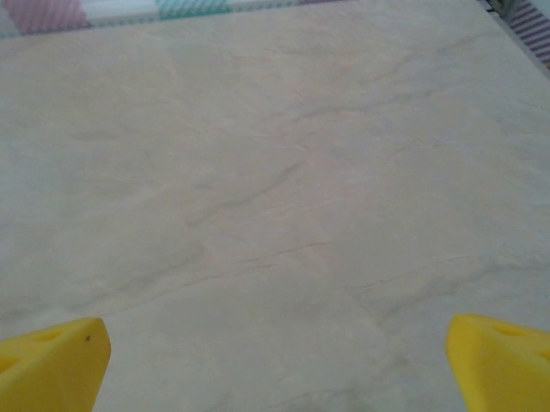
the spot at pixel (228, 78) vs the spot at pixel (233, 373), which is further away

spot at pixel (228, 78)

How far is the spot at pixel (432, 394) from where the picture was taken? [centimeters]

17.3

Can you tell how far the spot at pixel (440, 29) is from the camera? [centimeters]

35.5

